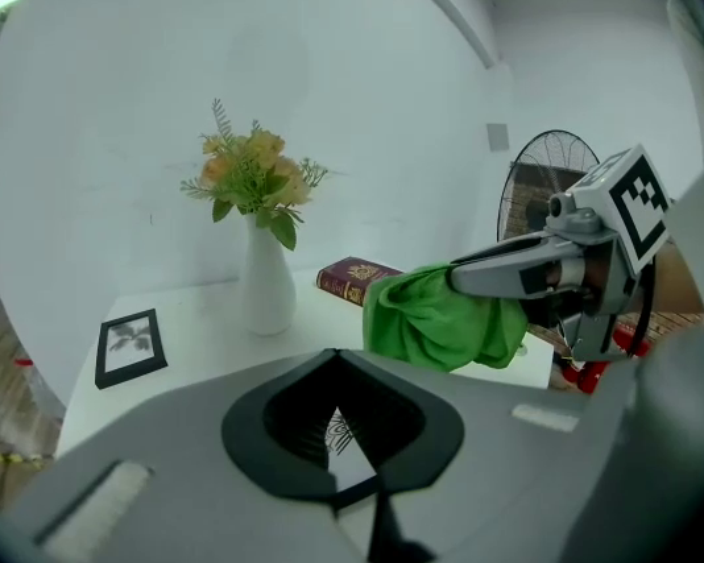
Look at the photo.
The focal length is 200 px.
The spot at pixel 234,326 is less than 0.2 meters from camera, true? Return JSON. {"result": false}
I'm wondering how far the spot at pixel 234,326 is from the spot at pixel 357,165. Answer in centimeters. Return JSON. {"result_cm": 55.5}
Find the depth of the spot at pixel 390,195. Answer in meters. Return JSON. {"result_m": 0.695}
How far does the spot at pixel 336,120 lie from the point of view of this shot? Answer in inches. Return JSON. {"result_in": 17.7}
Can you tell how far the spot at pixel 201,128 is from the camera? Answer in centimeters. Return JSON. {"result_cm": 27.1}
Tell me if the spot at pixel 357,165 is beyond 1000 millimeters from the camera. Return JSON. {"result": false}
